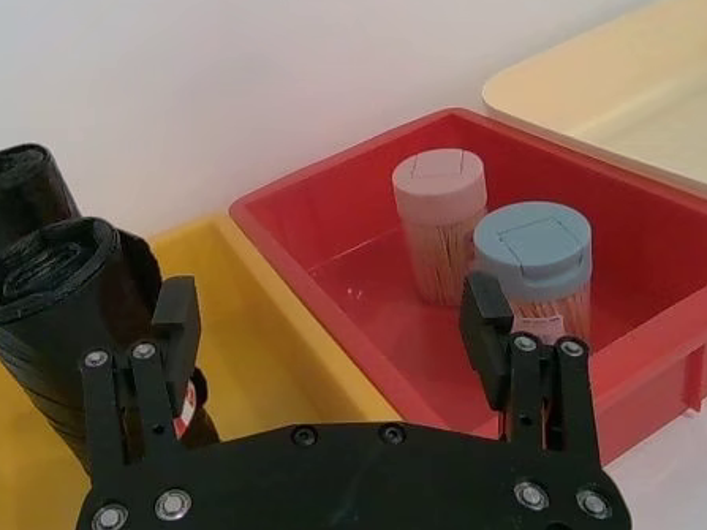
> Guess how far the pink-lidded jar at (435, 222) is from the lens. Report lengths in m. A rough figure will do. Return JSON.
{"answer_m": 0.33}
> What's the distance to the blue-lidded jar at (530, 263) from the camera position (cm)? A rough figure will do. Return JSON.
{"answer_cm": 25}
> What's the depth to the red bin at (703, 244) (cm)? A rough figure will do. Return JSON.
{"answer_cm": 29}
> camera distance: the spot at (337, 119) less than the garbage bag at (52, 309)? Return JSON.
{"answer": false}
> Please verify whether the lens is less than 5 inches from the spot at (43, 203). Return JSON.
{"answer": false}
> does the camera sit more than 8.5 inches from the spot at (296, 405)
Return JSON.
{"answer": true}
